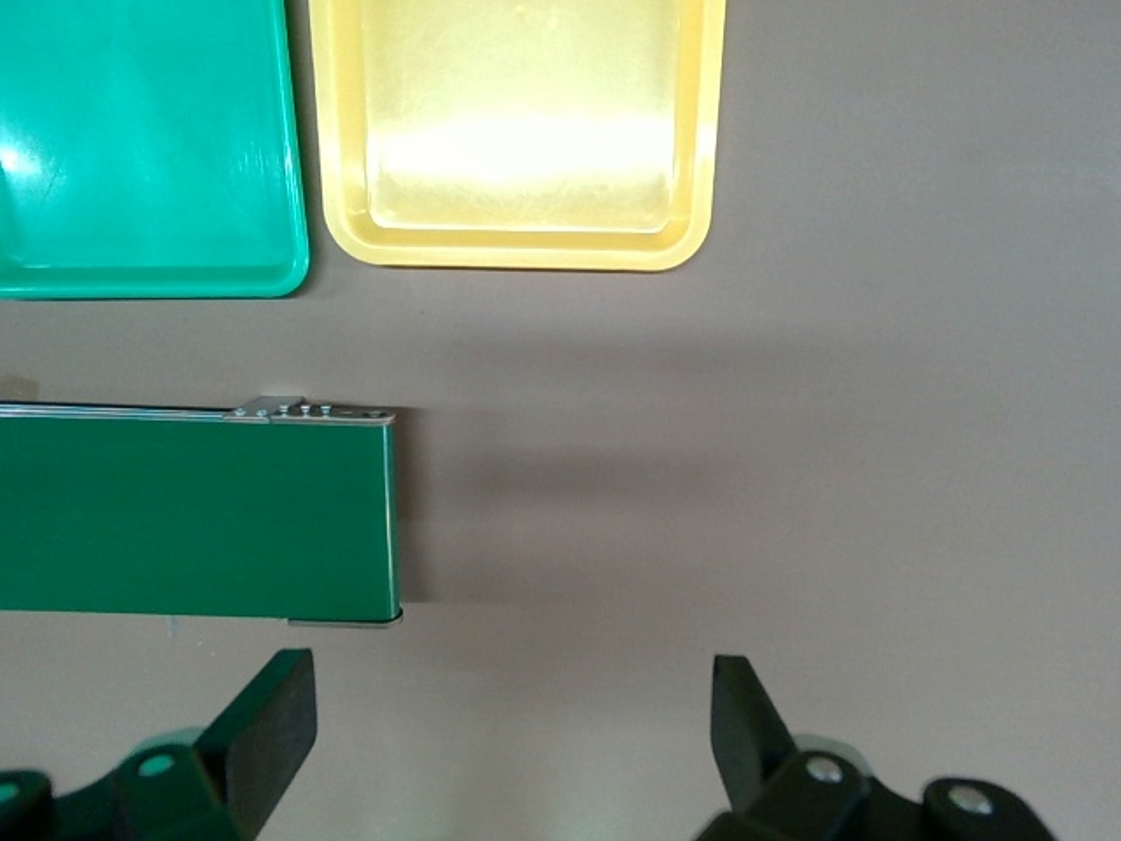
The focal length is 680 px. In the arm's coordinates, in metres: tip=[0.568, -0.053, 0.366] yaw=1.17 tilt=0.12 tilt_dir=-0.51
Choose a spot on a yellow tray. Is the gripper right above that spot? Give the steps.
Yellow tray: pixel (500, 132)
Spot straight below the gripper: (551, 390)
Gap right in the picture ≈ -0.033 m
Gap up in the picture ≈ 0.185 m
Picture right, in the arm's axes = (cos(yaw), sin(yaw)) = (cos(1.17), sin(1.17)) = (0.390, 0.921)
Picture up, in the arm's axes = (-sin(yaw), cos(yaw)) = (-0.921, 0.390)
Move = gap right × picture right + gap up × picture up = -0.033 × (0.390, 0.921) + 0.185 × (-0.921, 0.390) = (-0.183, 0.042) m
Target = tip + move = (0.568, -0.053) + (-0.183, 0.042) = (0.385, -0.011) m
Distance to move = √((-0.183)² + 0.042²) = 0.188 m
Lined up (within 0.02 m)? 0.188 ≥ 0.02, so no
